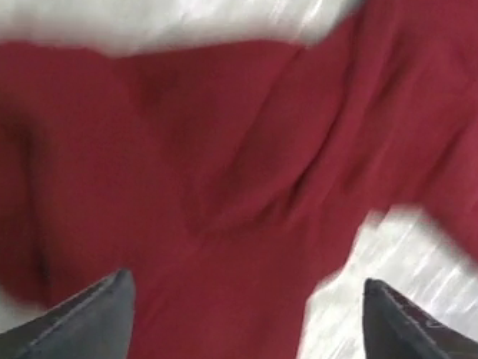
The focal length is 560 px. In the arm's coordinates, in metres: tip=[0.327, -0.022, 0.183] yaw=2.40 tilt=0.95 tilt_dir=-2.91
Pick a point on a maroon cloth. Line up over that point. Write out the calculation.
Maroon cloth: at (221, 172)
Spot straight below the gripper: (80, 229)
Offset right in the picture ≈ 0.084 m
Offset up in the picture ≈ 0.023 m
Picture right, in the arm's axes = (cos(yaw), sin(yaw)) = (cos(2.40), sin(2.40)) = (-0.737, 0.675)
Picture up, in the arm's axes = (-sin(yaw), cos(yaw)) = (-0.675, -0.737)
Move = offset right * picture right + offset up * picture up = 0.084 * (-0.737, 0.675) + 0.023 * (-0.675, -0.737) = (-0.077, 0.040) m
New position = tip + move = (0.327, -0.022) + (-0.077, 0.040) = (0.250, 0.018) m
Distance to move = sqrt((-0.077)^2 + 0.040^2) = 0.087 m
Lined up before the move (within 0.02 m)? 0.087 >= 0.02, so no
